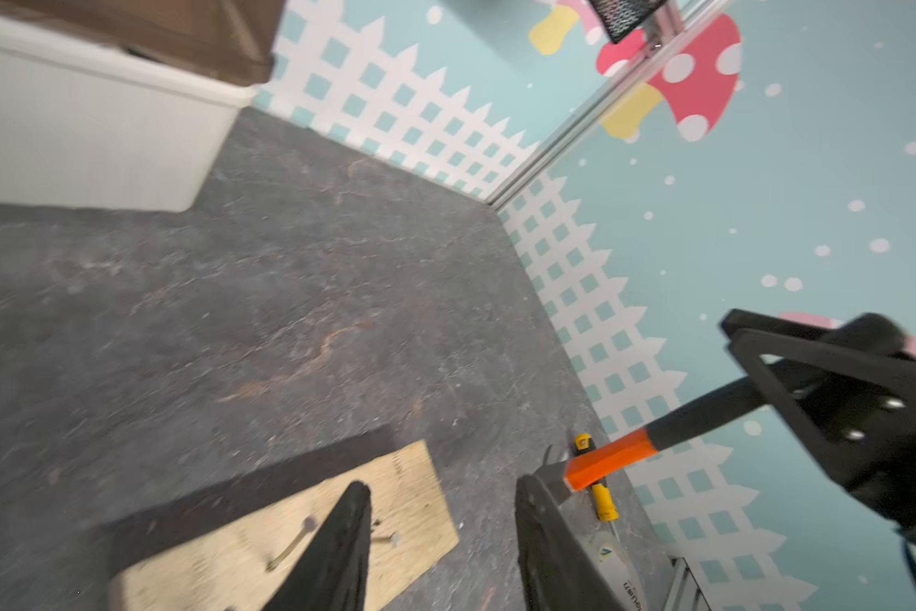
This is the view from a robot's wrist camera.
> Find: distance between gripper tips and the wooden block seen at (172, 593). I need it in centimetres. Return JSON.
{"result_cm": 17.1}
